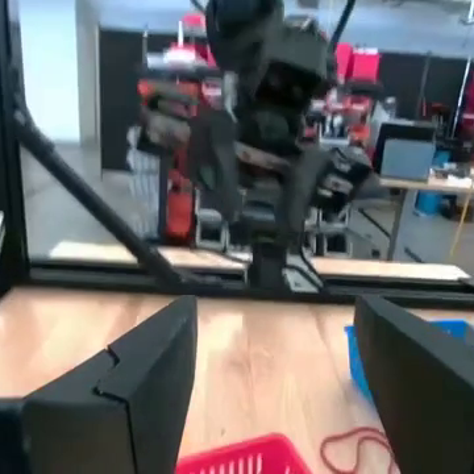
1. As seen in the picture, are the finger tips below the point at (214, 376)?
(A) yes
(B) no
B
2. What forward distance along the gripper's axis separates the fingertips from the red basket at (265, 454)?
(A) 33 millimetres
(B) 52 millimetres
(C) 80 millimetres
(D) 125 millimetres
D
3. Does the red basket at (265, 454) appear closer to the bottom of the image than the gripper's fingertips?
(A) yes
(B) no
A
